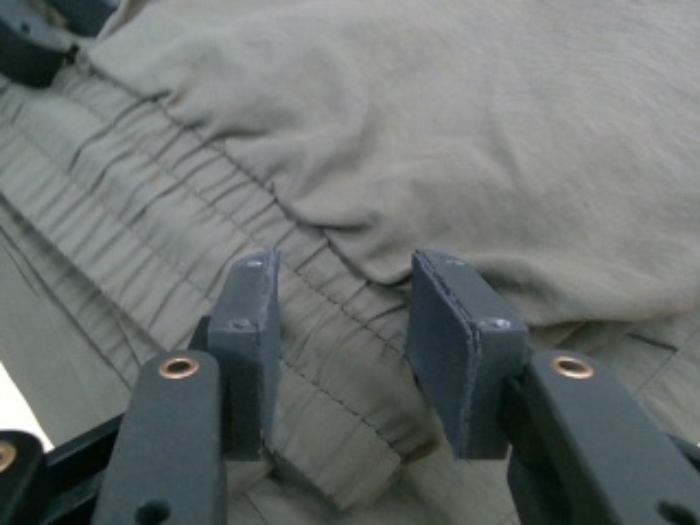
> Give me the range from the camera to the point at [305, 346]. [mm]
96 mm.
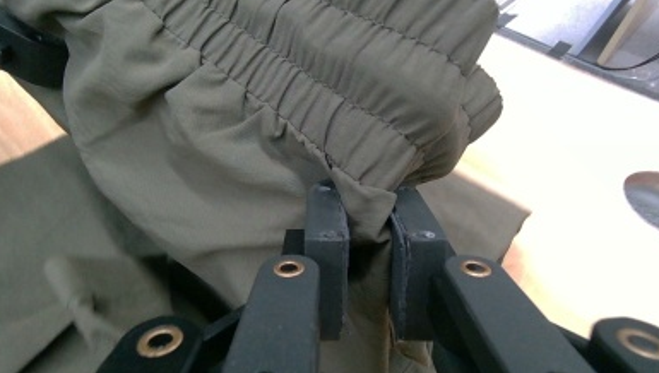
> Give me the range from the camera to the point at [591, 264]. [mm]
195 mm.
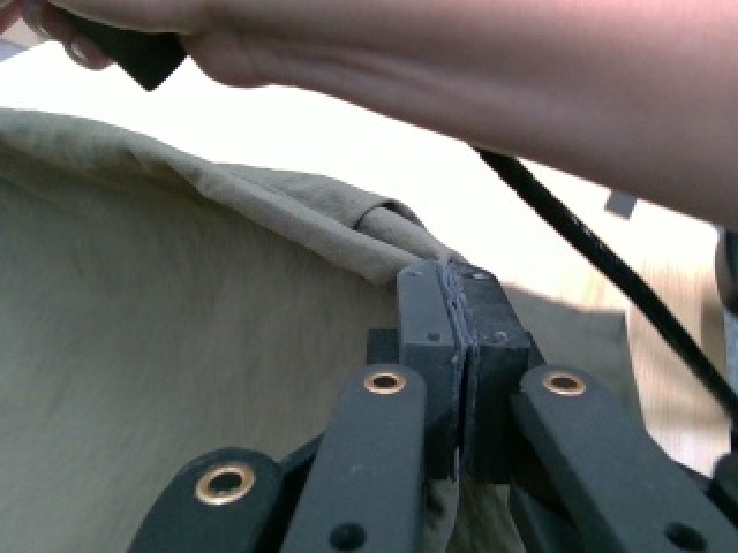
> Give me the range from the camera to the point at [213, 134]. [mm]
412 mm.
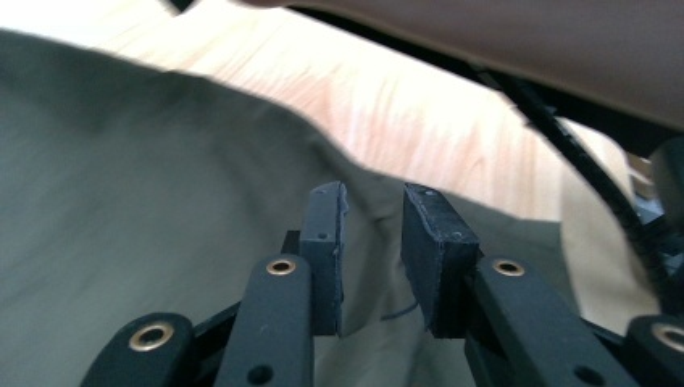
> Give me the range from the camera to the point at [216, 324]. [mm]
65 mm.
